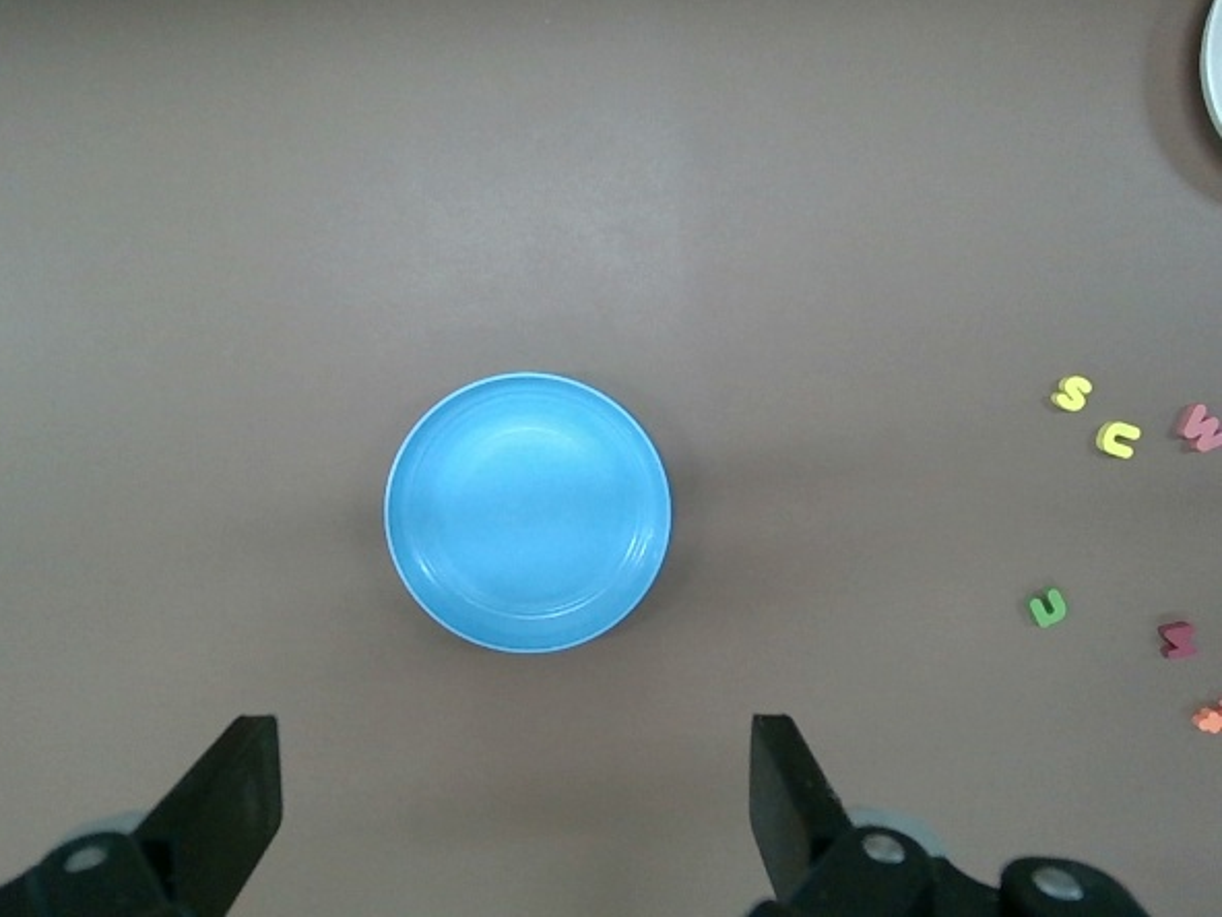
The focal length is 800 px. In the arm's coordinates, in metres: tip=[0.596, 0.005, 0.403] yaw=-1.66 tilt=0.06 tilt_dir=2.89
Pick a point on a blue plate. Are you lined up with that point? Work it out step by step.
Blue plate: at (525, 515)
Going straight down, the gripper lands at: (558, 435)
Error right in the picture: about -0.026 m
Error up in the picture: about -0.057 m
Picture right, in the arm's axes = (cos(yaw), sin(yaw)) = (cos(-1.66), sin(-1.66)) = (-0.089, -0.996)
Picture up, in the arm's axes = (-sin(yaw), cos(yaw)) = (0.996, -0.089)
Move = error right * picture right + error up * picture up = -0.026 * (-0.089, -0.996) + (-0.057) * (0.996, -0.089) = (-0.054, 0.031) m
Goal = tip + move = (0.596, 0.005) + (-0.054, 0.031) = (0.542, 0.036) m
Length of the move = sqrt((-0.054)^2 + 0.031^2) = 0.062 m
Lined up (within 0.02 m)? 0.062 >= 0.02, so no
